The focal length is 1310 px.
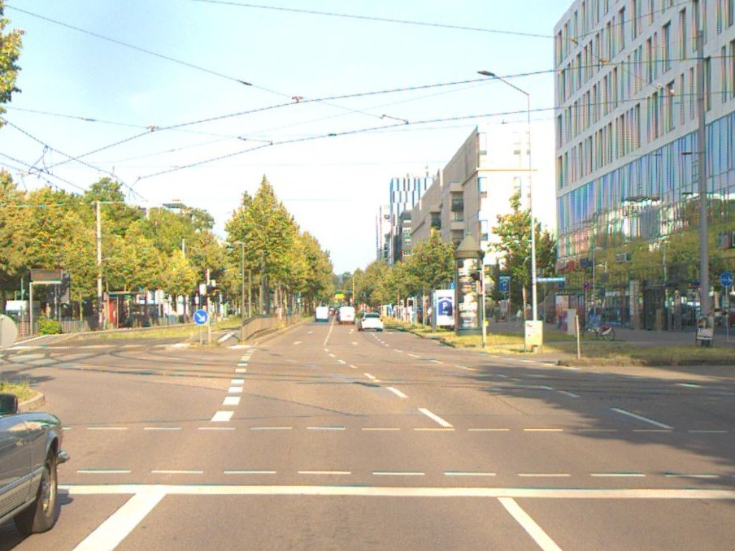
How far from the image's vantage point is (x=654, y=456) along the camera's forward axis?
45.7 feet

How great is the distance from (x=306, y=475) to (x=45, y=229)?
63.4 meters

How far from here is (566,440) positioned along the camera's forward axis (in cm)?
1553

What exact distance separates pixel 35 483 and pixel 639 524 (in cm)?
441

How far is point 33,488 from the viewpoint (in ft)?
27.1

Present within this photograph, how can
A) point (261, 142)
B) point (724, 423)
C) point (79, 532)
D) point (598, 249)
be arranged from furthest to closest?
point (598, 249)
point (261, 142)
point (724, 423)
point (79, 532)

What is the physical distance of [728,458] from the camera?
14.0 meters

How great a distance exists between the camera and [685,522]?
9890 mm

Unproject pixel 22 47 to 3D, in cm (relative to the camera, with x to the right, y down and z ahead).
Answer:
(-488, -307, 1858)

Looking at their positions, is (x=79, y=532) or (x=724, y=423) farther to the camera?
(x=724, y=423)

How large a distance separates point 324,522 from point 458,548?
49.5 inches

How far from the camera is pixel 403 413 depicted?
63.4 ft

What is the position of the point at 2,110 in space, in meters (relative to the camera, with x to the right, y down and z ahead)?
(-5.14, -2.22, 18.46)

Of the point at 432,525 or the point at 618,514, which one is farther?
the point at 618,514

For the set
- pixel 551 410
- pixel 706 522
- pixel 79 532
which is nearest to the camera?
pixel 79 532

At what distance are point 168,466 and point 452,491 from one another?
3.13 meters

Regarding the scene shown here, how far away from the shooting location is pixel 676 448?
15.0 metres

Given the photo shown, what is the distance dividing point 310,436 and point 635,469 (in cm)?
455

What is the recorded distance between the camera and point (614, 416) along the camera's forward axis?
1881 centimetres

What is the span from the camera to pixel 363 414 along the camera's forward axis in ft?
63.0

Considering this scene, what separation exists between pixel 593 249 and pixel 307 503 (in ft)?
197

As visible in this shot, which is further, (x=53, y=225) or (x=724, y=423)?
(x=53, y=225)

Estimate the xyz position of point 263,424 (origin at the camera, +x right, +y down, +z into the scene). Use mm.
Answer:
(-1400, 1912, 17612)
